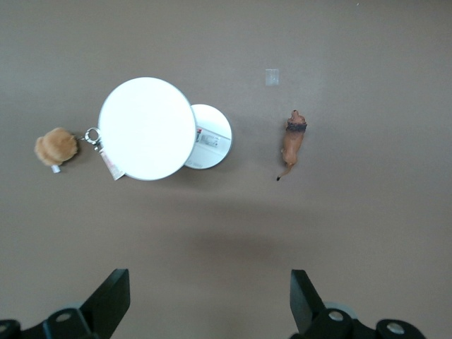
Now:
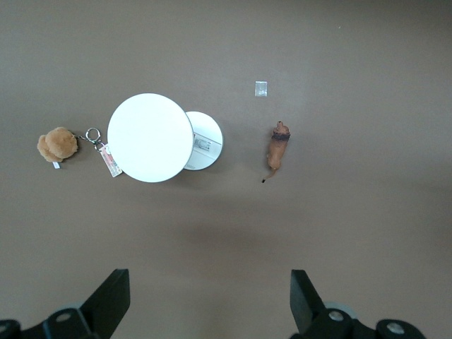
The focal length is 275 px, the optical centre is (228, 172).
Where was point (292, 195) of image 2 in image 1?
[310, 193]
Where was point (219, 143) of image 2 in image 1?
[228, 138]
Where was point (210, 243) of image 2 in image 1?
[222, 249]
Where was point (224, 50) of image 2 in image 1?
[230, 37]
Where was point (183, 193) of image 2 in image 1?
[191, 194]
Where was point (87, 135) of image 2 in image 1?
[87, 136]
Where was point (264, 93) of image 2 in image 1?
[276, 82]
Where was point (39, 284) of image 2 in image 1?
[41, 297]
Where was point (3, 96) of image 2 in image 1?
out of view
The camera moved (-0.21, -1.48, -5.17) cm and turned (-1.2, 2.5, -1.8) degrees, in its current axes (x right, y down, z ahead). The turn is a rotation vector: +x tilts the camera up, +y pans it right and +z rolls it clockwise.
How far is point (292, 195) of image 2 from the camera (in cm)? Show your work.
In image 1: (310, 193)
Lens distortion: small
Corrected for the turn = (310, 193) rotated by (1.2, -2.5, 1.8) degrees = (296, 189)
Parallax in y = 189 - 195 = -6 px, too small to triangulate
Estimated depth ≈ 58.5 cm
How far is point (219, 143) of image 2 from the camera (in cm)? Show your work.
In image 1: (228, 138)
Lens distortion: small
Corrected for the turn = (228, 138) rotated by (1.2, -2.5, 1.8) degrees = (217, 132)
Parallax in y = 132 - 143 = -11 px
Pixels from centre = 132 - 172 = -40 px
Depth = (focal length · move down - pixels from centre · move ahead) / parallax = (275 · (-1.48) - (-40) · (-5.17)) / (-11) = (-407 - 206.8) / (-11) = -613.8 / (-11) = 55.8 cm
